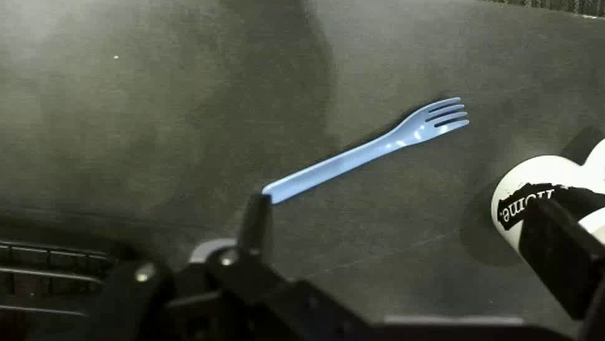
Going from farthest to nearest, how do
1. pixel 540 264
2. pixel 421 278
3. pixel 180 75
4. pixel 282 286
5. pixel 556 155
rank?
pixel 421 278 → pixel 556 155 → pixel 180 75 → pixel 540 264 → pixel 282 286

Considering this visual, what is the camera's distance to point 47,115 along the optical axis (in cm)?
35.4

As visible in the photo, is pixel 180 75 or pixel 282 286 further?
pixel 180 75

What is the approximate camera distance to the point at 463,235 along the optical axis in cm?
40.3

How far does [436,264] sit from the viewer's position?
41.3 cm

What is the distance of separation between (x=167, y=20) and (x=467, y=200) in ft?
0.92

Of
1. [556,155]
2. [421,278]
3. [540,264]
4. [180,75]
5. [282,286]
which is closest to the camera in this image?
[282,286]

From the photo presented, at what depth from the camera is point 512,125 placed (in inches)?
14.42

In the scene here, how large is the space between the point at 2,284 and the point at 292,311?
39.4cm

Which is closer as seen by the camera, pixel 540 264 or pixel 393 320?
pixel 540 264

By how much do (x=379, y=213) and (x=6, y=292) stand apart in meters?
0.32

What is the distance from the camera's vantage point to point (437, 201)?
0.39m

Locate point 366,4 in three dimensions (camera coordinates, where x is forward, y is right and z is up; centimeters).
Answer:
(33.0, 4.7, 12.1)

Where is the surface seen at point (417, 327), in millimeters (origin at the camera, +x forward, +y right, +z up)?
(96, 24, -33)

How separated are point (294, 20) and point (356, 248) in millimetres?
199

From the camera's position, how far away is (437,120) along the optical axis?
1.183ft

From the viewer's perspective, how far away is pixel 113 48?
1.108 feet

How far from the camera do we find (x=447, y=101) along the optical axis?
355 mm

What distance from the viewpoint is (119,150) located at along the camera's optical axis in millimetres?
366

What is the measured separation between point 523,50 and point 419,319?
0.26 meters

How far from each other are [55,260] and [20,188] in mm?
64

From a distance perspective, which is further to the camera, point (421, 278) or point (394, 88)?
point (421, 278)

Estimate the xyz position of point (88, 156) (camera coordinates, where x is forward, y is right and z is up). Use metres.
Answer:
(0.367, -0.170, 0.011)
